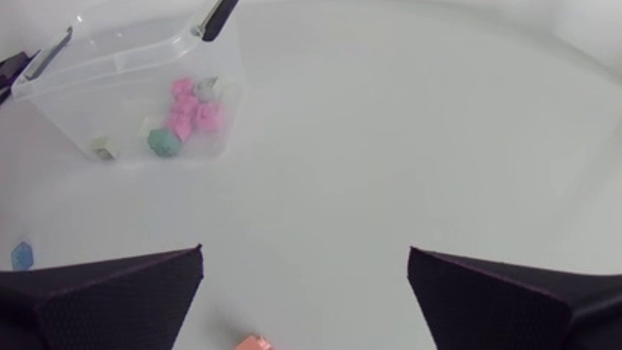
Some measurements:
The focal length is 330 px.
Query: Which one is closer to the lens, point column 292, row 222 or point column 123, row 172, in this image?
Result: Point column 292, row 222
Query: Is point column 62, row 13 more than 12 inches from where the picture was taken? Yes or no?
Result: Yes
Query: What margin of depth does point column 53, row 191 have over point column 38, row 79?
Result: 5.6 inches
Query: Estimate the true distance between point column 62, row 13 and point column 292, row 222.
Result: 37.2 inches
